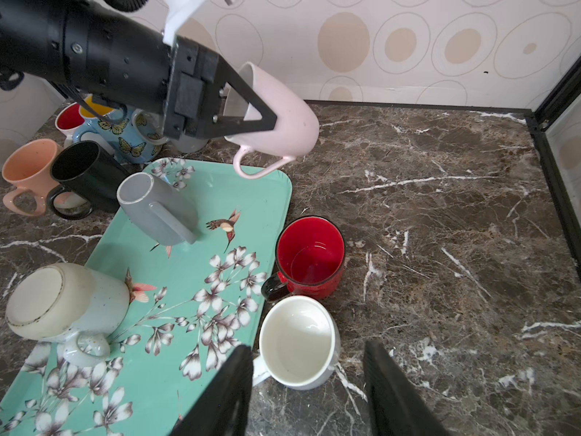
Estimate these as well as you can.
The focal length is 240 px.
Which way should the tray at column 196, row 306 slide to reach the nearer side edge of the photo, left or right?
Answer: Left.
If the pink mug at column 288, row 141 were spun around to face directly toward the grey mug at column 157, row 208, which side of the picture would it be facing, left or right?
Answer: Left.
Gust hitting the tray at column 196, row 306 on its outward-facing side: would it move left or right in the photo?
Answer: Right.
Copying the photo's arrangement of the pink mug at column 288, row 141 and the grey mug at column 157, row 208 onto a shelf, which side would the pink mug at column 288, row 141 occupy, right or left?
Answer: Right.
